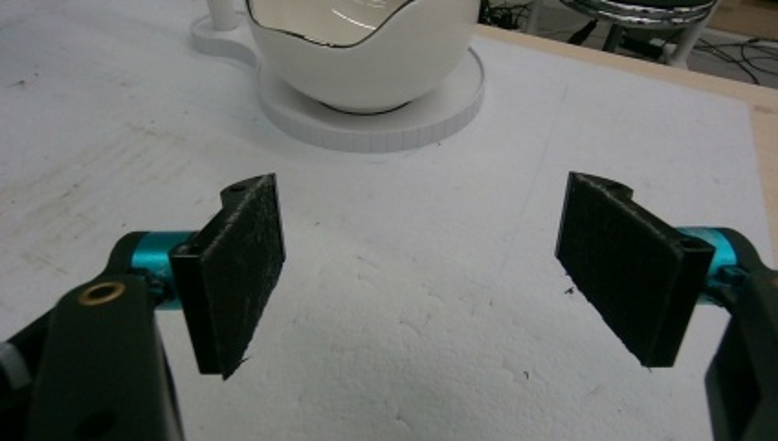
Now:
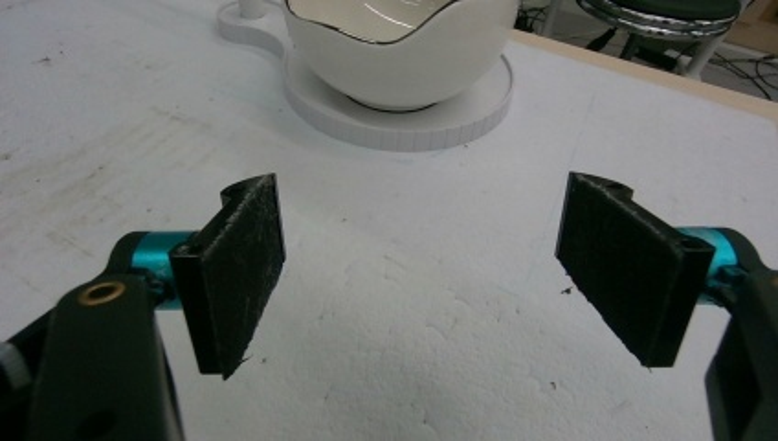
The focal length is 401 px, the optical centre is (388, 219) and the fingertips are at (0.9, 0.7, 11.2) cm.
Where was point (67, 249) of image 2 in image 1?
[41, 268]
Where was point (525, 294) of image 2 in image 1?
[498, 286]
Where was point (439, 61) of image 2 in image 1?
[402, 61]
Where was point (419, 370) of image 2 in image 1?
[392, 367]
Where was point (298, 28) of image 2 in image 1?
[262, 37]
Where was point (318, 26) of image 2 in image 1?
[280, 34]
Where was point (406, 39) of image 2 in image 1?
[366, 41]
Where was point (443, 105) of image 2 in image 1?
[413, 105]
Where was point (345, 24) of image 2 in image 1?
[310, 31]
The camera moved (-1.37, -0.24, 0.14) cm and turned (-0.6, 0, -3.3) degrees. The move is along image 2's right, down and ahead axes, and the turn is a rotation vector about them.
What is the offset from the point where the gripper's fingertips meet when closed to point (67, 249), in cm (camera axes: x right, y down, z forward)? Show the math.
Match in image 1: (41, 268)
Lens distortion: small
Corrected for the turn = (41, 268) rotated by (0.6, 0, 3.3) degrees = (39, 244)
Disparity in x = 39 - 67 = -28 px
Pixels from centre = 39 - 388 = -349 px
Depth = (focal length · move right - pixels from centre · move ahead) / disparity = (401 · (-1.37) - (-349) · 0.14) / (-28) = (-549.37 - (-48.86)) / (-28) = -500.51 / (-28) = 17.9 cm
Right of the camera ≈ -14.5 cm
Down from the camera ≈ 1.3 cm
Offset = (right, down, depth) - fingertips = (-14.5, 1.3, 17.9) - (0.9, 0.7, 11.2) = (-15.4, 0.6, 6.7) cm
Between the fingers? no
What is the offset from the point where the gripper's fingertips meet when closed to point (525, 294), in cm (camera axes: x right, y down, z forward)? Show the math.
Match in image 1: (498, 286)
Lens distortion: small
Corrected for the turn = (498, 286) rotated by (0.6, 0, 3.3) degrees = (494, 288)
Disparity in x = 494 - 525 = -31 px
Pixels from centre = 494 - 388 = 106 px
Depth = (focal length · move right - pixels from centre · move ahead) / disparity = (401 · (-1.37) - 106 · 0.14) / (-31) = (-549.37 - 14.84) / (-31) = -564.21 / (-31) = 18.2 cm
Right of the camera = (x - centre x) · depth / focal length = (525 - 388) · 18.2 / 401 = 6.2 cm
Down from the camera = (y - centre y) · depth / focal length = (294 - 219) · 18.2 / 401 = 3.4 cm
Offset = (right, down, depth) - fingertips = (6.2, 3.4, 18.2) - (0.9, 0.7, 11.2) = (5.3, 2.7, 7.0) cm
Between the fingers? no
